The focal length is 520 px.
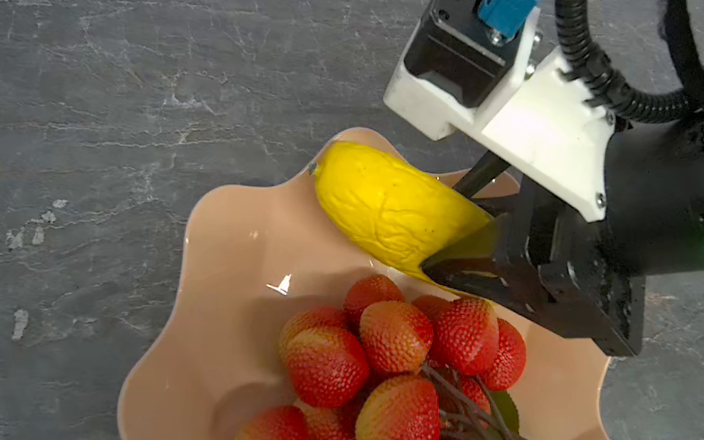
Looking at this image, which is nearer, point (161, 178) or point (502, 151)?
point (502, 151)

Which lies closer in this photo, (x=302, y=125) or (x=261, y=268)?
(x=261, y=268)

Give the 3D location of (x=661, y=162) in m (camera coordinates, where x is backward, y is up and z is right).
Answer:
(-0.177, 0.019, 0.112)

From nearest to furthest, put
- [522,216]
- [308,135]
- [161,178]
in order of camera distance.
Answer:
[522,216], [161,178], [308,135]

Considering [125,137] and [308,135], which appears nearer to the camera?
[125,137]

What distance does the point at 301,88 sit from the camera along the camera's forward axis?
1.342 feet

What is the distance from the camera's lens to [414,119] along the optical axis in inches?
7.55

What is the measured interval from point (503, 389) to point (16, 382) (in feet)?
0.83

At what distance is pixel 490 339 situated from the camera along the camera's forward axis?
26.1cm

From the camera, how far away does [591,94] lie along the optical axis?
0.17 metres

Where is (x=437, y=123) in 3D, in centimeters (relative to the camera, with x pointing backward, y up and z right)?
(-18.8, 3.3, 3.2)

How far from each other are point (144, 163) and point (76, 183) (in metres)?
0.04

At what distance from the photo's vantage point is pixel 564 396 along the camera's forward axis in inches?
11.52

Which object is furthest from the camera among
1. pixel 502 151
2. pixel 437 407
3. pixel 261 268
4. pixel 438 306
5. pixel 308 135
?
pixel 308 135

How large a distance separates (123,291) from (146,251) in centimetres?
2.5

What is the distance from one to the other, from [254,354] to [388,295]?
7.8 centimetres

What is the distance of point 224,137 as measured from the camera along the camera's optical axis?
1.233 ft

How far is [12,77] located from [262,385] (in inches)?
9.98

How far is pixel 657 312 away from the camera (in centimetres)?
38.0

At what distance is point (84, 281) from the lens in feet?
1.04

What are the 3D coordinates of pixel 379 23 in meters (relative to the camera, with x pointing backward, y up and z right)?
(-0.459, 0.162, 0.027)

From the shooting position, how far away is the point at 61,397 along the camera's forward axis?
289mm

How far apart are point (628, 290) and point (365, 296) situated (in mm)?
138
